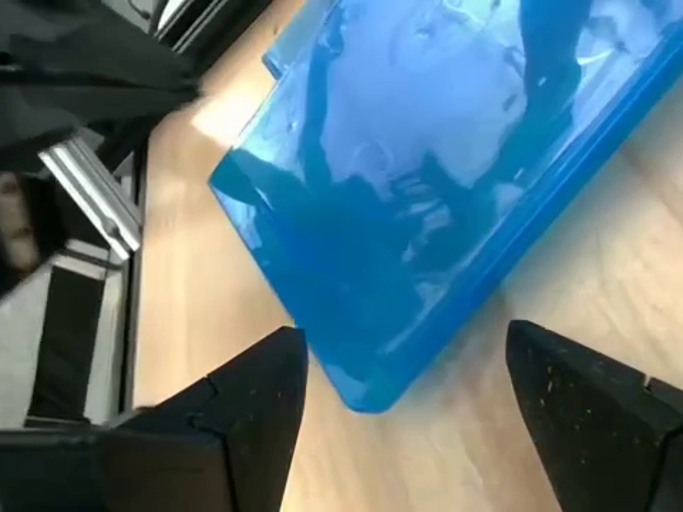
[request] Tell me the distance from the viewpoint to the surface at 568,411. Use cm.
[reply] 7.9
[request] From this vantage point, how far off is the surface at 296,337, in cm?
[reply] 9.6
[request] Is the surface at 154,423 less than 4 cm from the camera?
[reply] No
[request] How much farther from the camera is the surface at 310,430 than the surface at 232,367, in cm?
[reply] 8.1
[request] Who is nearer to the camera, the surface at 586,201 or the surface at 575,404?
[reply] surface at 575,404
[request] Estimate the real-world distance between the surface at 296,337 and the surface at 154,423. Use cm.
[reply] 3.8
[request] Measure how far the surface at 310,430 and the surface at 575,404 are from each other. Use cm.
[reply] 10.5
